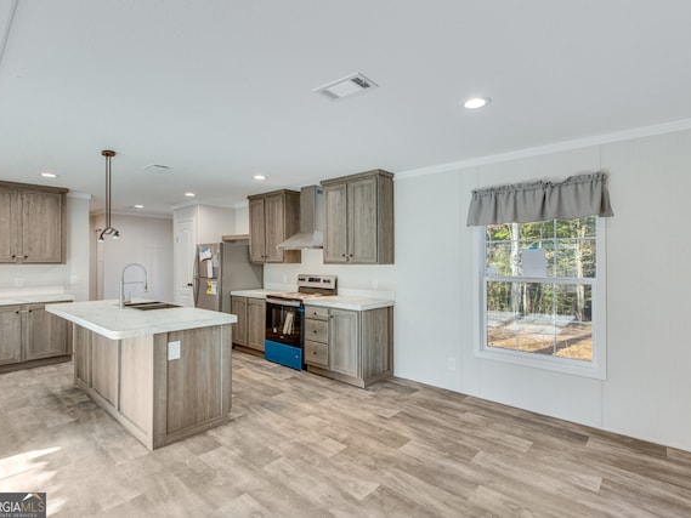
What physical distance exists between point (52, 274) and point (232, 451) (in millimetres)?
4513

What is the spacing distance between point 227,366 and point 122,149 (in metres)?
2.19

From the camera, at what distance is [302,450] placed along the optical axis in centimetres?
277

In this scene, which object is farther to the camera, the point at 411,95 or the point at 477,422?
the point at 477,422

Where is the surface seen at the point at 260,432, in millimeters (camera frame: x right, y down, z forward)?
(-678, 1392, 3072)

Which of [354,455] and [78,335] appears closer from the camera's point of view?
[354,455]

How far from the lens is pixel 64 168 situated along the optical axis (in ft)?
13.8

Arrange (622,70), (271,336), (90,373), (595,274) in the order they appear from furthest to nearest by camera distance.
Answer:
(271,336), (90,373), (595,274), (622,70)

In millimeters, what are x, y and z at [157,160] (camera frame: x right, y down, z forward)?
(-1897, -994, 3907)

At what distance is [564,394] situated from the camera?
3.23m

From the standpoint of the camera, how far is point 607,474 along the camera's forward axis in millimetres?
2402

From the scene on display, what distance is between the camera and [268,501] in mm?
2194

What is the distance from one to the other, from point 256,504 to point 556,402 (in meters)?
2.60

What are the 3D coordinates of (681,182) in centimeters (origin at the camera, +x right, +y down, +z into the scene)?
(248, -56, 271)

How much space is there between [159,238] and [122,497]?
714 centimetres

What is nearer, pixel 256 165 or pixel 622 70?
pixel 622 70

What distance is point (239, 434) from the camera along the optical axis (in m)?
3.03

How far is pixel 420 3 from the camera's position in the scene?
1500mm

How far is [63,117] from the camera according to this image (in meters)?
2.72

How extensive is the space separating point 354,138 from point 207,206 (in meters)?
4.16

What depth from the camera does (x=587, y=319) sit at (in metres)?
3.18

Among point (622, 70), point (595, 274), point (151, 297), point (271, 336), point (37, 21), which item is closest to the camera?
point (37, 21)

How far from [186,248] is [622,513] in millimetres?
6564
